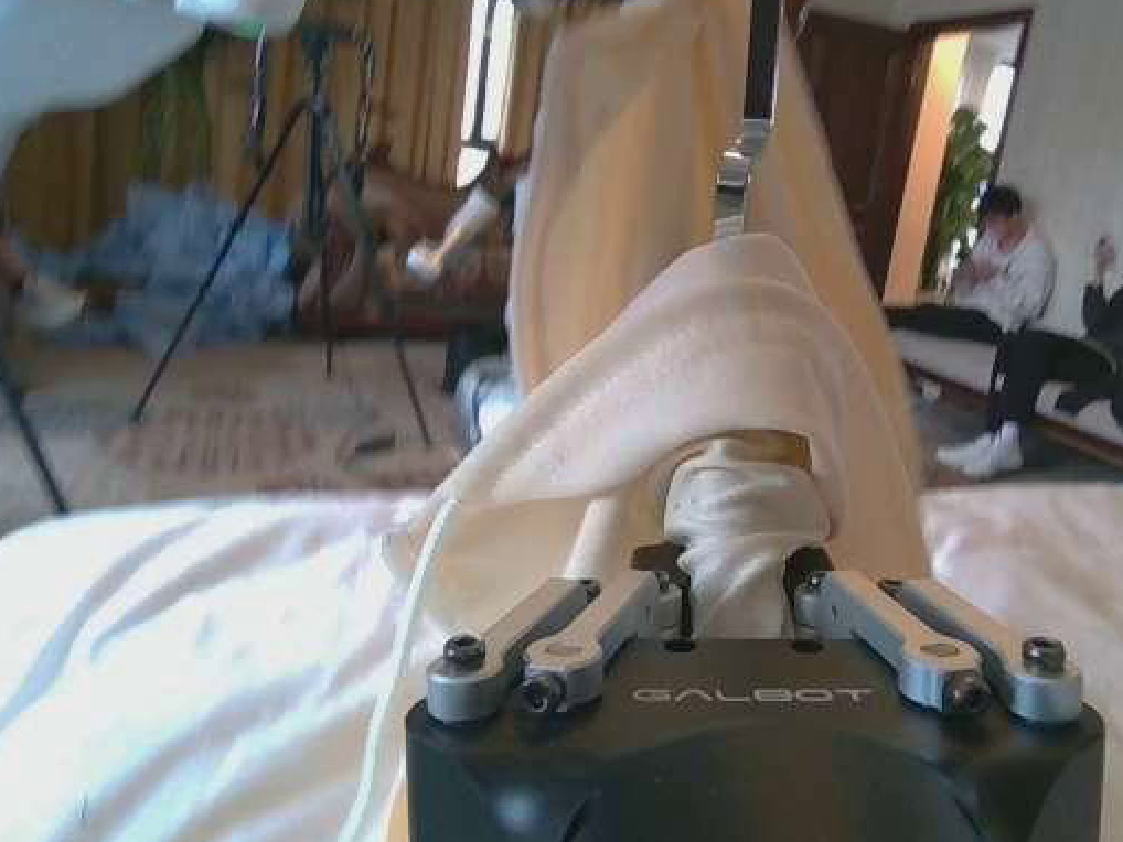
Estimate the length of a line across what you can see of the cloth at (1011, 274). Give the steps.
Physical size ≈ 47.6 cm
Edges: (988, 315), (1037, 229)
Size in the image = √((1037 − 988)² + (315 − 229)²) = 99 px
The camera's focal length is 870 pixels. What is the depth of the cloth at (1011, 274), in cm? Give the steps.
Depth = focal length × physical size ÷ size in the image = 870 × 47.6 ÷ 99 = 418.3 cm
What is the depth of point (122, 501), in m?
2.01
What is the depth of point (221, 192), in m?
3.73
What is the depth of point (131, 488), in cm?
209.3
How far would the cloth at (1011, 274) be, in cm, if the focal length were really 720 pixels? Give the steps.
Depth = focal length × physical size ÷ size in the image = 720 × 47.6 ÷ 99 = 346.2 cm
